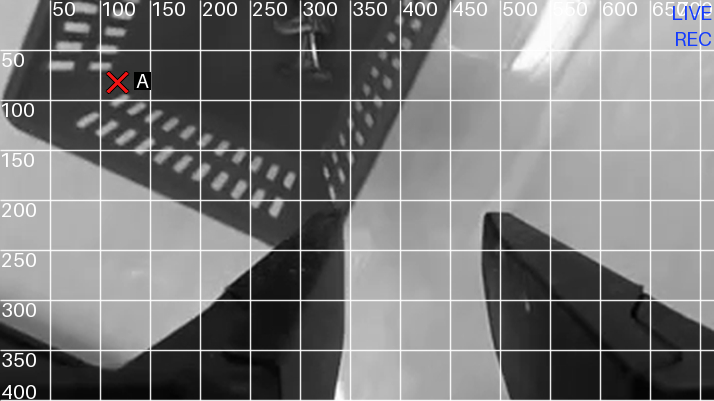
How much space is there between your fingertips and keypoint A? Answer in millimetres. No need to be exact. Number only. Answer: 170
